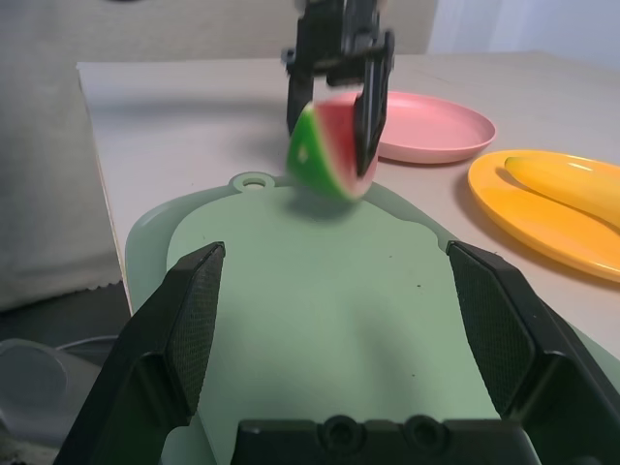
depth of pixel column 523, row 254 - 273 millimeters.
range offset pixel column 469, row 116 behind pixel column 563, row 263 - 185 millimeters.
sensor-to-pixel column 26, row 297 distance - 1064 millimeters.
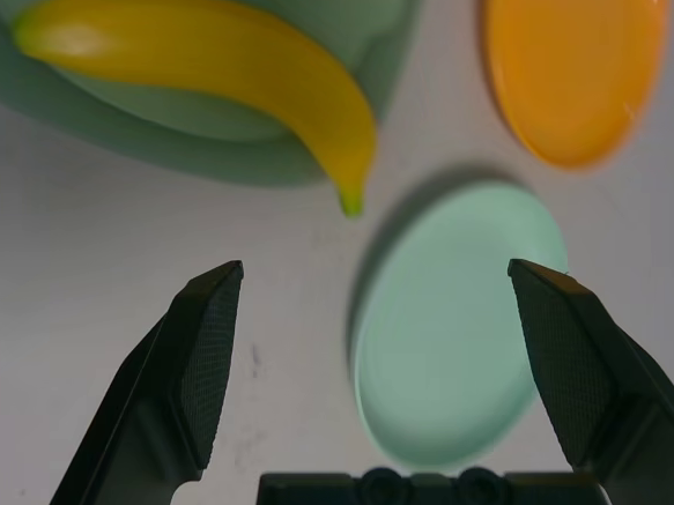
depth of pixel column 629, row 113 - 314 millimeters.
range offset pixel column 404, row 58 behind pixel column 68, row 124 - 60 millimeters.
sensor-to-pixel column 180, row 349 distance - 86 millimeters.
